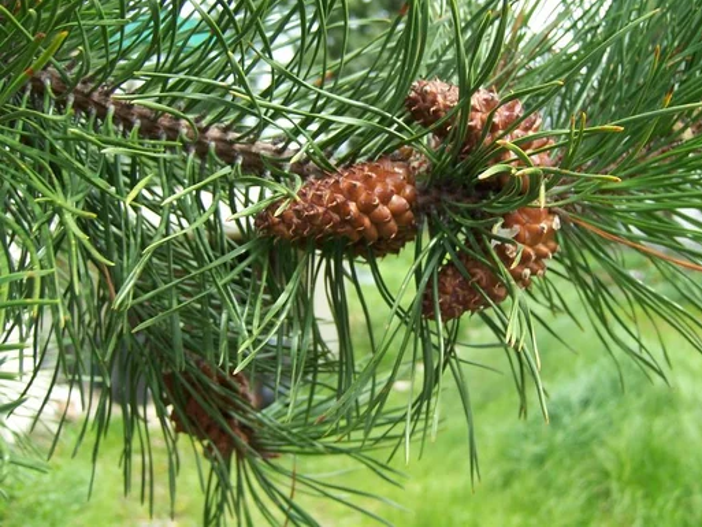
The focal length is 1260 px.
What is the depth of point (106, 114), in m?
0.378
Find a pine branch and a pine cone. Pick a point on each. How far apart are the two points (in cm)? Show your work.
Pine branch: at (169, 127), depth ≈ 38.6 cm
Pine cone: at (351, 208), depth ≈ 35.9 cm
Offset in the image plane ≈ 6.2 cm
Depth offset = 38.6 - 35.9 = 2.7 cm
Distance = sqrt(offset in the image plane^2 + depth offset^2) = sqrt(6.2^2 + 2.7^2) = 6.8 cm
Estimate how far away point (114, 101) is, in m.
0.377
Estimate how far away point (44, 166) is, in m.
0.322
